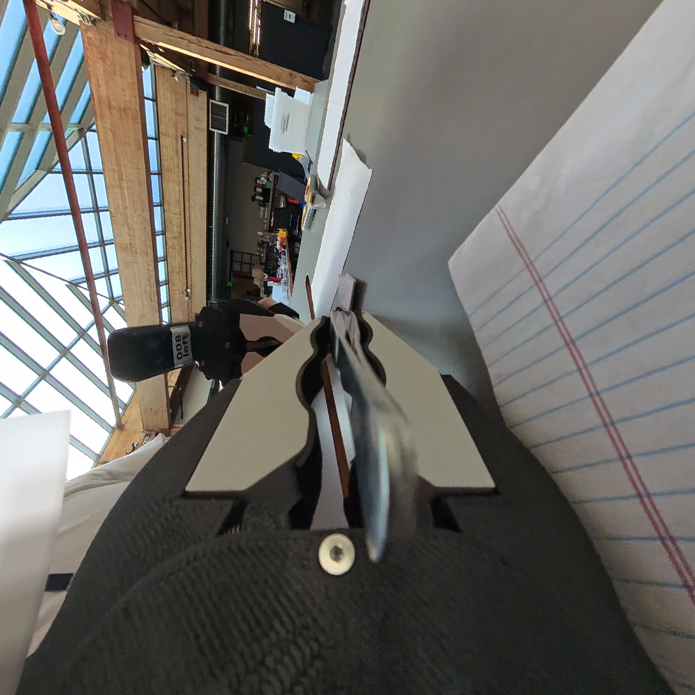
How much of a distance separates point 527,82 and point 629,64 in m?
0.033

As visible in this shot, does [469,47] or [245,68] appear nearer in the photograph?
[469,47]

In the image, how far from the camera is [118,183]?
175.38 inches

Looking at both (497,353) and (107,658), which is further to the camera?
(497,353)

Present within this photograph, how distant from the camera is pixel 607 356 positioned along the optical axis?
2.58 inches

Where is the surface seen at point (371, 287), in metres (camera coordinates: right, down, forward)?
(0.016, -0.040, 0.202)

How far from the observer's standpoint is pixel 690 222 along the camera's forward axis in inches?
2.16

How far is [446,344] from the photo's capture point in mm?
119

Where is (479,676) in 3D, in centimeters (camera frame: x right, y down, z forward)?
(1.7, 4.2, 4.0)

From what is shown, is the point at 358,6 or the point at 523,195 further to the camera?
the point at 358,6

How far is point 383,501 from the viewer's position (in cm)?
6.4

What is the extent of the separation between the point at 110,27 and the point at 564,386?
596.5 cm

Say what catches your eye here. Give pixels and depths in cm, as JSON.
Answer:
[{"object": "tweezers", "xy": [372, 419], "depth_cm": 8.0}]

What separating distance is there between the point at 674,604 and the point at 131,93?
5.930 meters

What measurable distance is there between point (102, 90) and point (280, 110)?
105.76 inches

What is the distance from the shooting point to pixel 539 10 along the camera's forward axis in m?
0.091

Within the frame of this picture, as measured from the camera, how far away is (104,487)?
42.1 centimetres

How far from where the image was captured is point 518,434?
85 millimetres
